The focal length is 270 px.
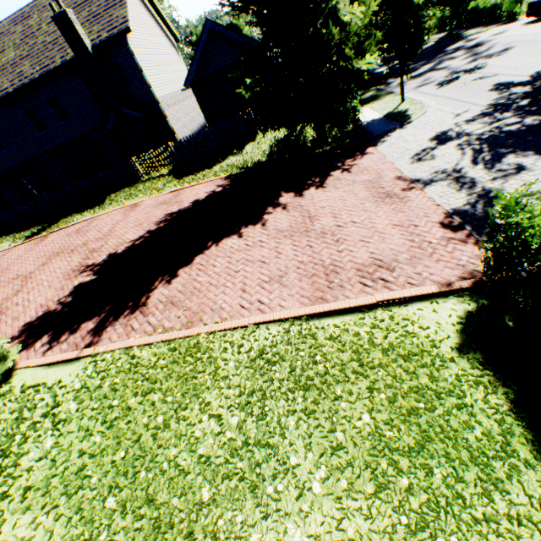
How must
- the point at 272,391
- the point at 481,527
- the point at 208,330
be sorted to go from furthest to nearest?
the point at 208,330
the point at 272,391
the point at 481,527

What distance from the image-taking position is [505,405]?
341 centimetres

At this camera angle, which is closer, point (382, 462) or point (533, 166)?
point (382, 462)

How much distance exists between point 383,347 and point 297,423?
1.90 m

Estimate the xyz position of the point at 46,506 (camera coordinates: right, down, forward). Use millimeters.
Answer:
(-3019, 3190, 3652)

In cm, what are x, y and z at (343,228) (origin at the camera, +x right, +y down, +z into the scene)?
(201, -115, 742)

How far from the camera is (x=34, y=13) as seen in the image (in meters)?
18.2

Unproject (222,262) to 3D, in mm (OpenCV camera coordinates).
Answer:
(-1323, -222, 7492)

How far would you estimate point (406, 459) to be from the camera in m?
3.20

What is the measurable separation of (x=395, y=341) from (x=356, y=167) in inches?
316

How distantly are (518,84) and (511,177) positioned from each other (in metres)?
8.32

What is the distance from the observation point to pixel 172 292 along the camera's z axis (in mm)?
6922

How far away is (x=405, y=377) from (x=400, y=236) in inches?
148

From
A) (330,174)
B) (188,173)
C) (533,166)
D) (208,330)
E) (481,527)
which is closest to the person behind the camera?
(481,527)

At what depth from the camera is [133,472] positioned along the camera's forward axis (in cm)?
373

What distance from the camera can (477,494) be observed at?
2824 mm

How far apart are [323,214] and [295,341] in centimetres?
467

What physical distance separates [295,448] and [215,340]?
98.6 inches

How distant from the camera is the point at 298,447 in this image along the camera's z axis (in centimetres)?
354

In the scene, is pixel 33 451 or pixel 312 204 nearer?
pixel 33 451

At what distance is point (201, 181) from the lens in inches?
563

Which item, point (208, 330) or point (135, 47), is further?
point (135, 47)

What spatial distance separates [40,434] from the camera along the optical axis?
174 inches
